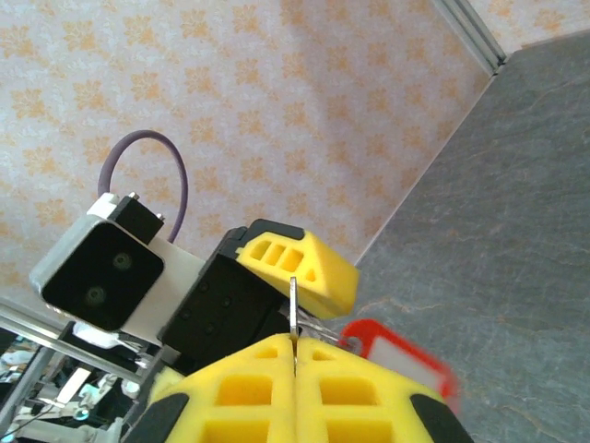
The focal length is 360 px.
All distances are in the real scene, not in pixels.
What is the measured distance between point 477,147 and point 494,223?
198 mm

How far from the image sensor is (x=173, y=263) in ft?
0.62

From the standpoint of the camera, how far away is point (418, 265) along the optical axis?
2.035 ft

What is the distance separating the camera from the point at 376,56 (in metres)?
0.76

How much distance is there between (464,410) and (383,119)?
582mm

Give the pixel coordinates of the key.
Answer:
[293,305]

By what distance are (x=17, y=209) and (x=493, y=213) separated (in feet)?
2.64

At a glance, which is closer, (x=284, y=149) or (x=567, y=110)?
(x=567, y=110)

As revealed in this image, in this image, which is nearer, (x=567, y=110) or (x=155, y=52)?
(x=567, y=110)

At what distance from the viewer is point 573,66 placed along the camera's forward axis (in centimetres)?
60.4

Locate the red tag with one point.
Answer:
[396, 354]

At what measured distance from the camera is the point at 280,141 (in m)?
0.74

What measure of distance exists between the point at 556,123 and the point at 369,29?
0.40 m

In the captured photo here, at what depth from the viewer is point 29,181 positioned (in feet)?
2.05

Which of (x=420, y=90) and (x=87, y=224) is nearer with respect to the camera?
(x=87, y=224)

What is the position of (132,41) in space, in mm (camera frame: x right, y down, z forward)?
(-290, -309, 622)

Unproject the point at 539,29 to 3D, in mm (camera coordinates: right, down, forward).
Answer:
(474, -370, 701)

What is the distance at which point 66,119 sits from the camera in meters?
0.62

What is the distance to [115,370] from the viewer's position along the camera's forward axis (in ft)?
2.35
